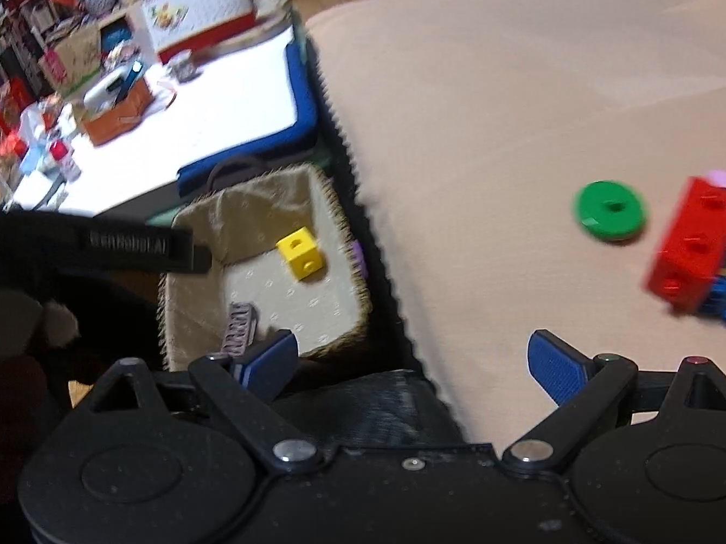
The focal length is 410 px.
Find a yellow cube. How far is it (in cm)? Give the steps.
Position in the image: (297, 248)
Endpoints: (290, 234), (313, 273)
Span in pixels = √((313 − 290)² + (273 − 234)²) = 45 px
Actual span ≈ 5.0 cm
Distance = focal length × actual span / span in pixels = 410 × 5.0 / 45 = 45.6 cm
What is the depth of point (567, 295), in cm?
23.1
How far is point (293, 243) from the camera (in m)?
0.433
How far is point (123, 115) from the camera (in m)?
0.608
